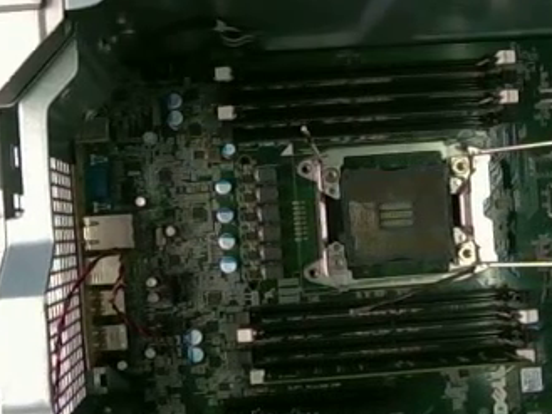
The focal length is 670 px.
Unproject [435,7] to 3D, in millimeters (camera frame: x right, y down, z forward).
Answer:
(72, -91, 307)

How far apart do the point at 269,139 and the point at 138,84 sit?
0.249 ft

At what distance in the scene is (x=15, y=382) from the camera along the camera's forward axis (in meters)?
0.198

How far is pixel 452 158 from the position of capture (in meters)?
0.361

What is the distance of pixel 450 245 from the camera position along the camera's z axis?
36.0cm

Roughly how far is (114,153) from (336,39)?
0.131 meters

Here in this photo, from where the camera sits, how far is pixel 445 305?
35.9 centimetres

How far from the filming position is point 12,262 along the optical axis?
20.8cm

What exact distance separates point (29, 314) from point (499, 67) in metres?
0.268

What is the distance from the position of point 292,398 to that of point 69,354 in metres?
0.130

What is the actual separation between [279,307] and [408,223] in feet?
0.270

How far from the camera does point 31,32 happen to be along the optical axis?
204mm

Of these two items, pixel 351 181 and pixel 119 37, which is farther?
pixel 351 181

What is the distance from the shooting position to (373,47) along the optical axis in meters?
0.363

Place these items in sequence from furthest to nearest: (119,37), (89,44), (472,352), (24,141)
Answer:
(472,352) > (119,37) > (89,44) > (24,141)

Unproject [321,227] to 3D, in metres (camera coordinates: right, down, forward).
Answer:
(0.024, 0.011, 0.353)

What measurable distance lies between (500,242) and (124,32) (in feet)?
0.726

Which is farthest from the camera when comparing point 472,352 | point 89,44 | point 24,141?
point 472,352

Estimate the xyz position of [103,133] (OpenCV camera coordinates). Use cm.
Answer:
(-8.6, -3.7, 32.8)

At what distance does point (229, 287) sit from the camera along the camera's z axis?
0.354 m

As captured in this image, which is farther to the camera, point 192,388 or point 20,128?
point 192,388

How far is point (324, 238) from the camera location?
35.3cm

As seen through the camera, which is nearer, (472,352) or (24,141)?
(24,141)
